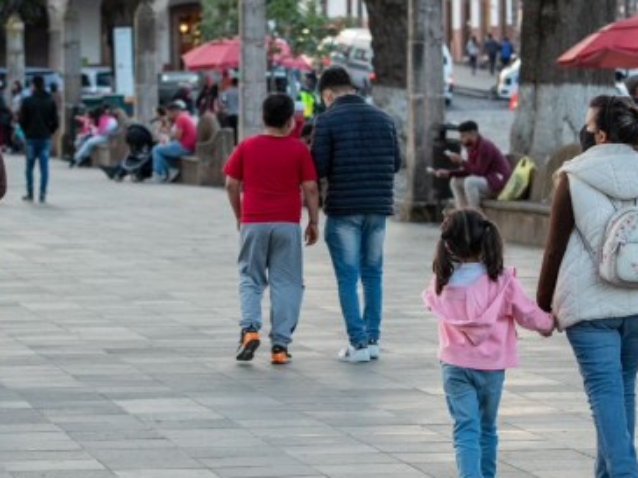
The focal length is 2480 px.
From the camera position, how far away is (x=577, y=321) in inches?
343

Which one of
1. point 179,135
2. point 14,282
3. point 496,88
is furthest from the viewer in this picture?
point 496,88

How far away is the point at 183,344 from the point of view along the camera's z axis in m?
14.4

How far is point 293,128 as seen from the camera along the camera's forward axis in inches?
547

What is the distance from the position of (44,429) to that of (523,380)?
281 cm

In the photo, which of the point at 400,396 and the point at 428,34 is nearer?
the point at 400,396

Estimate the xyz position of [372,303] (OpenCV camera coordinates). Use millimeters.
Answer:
(292, 354, 13580)

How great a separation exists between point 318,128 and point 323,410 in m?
2.56

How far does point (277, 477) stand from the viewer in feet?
31.6

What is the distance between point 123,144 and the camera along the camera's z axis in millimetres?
40379

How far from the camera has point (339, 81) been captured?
1375 cm

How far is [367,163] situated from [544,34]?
1239cm

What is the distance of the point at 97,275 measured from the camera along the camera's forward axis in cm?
1940

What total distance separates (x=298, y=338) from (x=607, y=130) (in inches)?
241

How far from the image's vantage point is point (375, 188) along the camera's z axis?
13.6 metres

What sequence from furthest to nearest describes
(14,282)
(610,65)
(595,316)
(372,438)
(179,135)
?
(179,135) > (610,65) > (14,282) > (372,438) > (595,316)

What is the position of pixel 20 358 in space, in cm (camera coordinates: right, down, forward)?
(-166, 66, 1378)

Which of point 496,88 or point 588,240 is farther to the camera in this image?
point 496,88

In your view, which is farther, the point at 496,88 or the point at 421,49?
the point at 496,88

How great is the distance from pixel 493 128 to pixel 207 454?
147 feet

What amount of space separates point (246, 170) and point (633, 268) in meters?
5.03

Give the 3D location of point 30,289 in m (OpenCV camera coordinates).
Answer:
(-2.12, 0.37, 18.19)

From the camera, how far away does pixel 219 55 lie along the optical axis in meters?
43.3
